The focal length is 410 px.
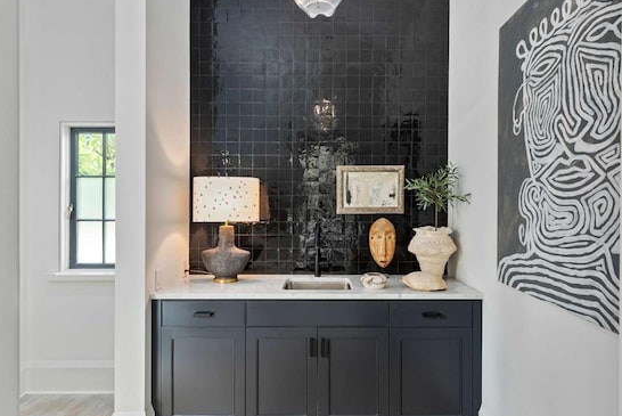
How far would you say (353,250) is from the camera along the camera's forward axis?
3.13 meters

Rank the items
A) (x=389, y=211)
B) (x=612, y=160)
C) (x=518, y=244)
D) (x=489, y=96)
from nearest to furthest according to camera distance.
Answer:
(x=612, y=160) → (x=518, y=244) → (x=489, y=96) → (x=389, y=211)

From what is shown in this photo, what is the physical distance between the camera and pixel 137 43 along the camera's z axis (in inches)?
95.2

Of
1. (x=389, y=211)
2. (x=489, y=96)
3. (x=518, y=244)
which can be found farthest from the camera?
(x=389, y=211)

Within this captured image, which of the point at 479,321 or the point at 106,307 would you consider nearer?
the point at 479,321

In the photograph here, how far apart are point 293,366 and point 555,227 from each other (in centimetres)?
162

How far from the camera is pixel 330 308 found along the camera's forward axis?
2.47m

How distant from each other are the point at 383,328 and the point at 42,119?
116 inches

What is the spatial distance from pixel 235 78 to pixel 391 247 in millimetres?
1727

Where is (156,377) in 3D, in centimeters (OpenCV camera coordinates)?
(-92, 101, 246)

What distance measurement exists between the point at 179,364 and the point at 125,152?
4.23 feet

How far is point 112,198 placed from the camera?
3.35m

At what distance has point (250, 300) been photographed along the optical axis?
97.4 inches

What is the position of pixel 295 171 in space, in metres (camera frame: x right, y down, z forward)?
(-0.12, -0.28, 3.14)

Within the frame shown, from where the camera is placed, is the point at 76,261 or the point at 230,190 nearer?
the point at 230,190

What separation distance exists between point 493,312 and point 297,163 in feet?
5.56

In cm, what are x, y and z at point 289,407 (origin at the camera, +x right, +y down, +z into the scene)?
(-12, 120, 245)

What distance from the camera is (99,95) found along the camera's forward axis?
3.19 metres

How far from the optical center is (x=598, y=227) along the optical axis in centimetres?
139

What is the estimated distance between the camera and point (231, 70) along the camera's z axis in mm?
3113

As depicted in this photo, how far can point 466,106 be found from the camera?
2.74m

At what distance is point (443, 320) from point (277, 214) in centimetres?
141

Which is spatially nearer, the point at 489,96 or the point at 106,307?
the point at 489,96
